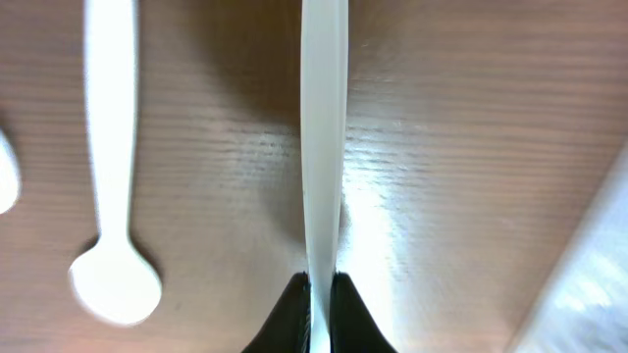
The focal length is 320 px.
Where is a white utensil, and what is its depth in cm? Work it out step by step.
Pixel: (324, 176)
Edges: (302, 175), (340, 176)
Span in the image = sqrt((340 - 302)^2 + (176 - 175)^2) = 38 px
Physical span: about 1.3 cm
Depth = focal length * physical span / span in the image = 320 * 1.3 / 38 = 10.9 cm
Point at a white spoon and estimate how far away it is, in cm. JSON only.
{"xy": [116, 284], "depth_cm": 14.3}
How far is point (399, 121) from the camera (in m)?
0.099
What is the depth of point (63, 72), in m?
0.090
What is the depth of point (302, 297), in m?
0.077
